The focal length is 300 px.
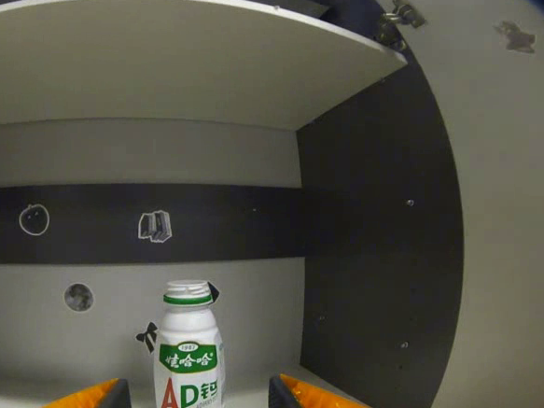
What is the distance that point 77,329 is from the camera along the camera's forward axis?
0.293m

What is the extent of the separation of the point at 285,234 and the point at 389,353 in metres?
0.248

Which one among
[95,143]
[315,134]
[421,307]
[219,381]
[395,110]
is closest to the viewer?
[219,381]

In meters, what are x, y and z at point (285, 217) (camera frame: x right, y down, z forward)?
(0.022, 0.022, 0.459)

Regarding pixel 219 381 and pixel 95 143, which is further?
pixel 95 143

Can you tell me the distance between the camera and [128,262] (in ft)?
1.122

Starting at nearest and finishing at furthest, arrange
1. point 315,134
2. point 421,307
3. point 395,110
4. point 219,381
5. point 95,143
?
point 219,381 < point 421,307 < point 395,110 < point 95,143 < point 315,134

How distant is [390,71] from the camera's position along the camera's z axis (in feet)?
0.974

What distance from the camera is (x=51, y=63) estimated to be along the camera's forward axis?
0.212 meters

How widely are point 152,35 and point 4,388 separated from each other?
531 millimetres

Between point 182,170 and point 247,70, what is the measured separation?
18.3 cm

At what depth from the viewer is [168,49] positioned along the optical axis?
0.813 feet

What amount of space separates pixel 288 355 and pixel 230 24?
1.649ft

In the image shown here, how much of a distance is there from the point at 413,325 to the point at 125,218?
0.372 m

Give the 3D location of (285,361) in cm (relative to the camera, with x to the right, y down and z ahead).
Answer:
(3.6, 28.4, 42.1)

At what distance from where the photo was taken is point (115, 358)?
1.007 ft

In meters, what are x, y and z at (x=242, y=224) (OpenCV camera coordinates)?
(-0.042, 0.033, 0.424)

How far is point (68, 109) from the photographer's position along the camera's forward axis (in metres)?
0.316

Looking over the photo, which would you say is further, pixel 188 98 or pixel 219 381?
pixel 188 98

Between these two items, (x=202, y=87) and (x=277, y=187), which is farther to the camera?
(x=277, y=187)

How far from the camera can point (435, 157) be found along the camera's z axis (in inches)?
10.02

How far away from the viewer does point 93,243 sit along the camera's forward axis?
0.327 meters

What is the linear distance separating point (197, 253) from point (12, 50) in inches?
14.30
